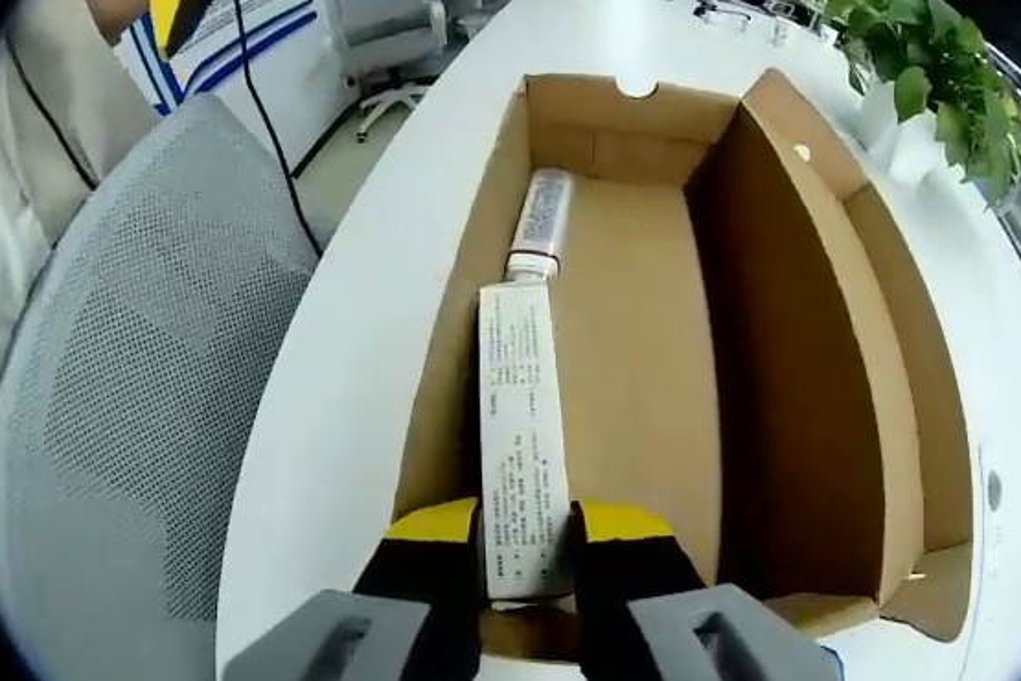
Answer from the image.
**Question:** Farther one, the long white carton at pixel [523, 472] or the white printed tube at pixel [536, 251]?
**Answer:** The white printed tube is deeper.

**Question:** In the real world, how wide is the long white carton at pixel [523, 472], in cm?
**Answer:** Around 2.7 cm, I'd say.

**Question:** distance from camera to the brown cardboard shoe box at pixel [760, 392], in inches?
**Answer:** I'd say 6.7 in.

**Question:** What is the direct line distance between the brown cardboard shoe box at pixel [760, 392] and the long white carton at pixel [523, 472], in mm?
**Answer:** Roughly 132 mm in a straight line.

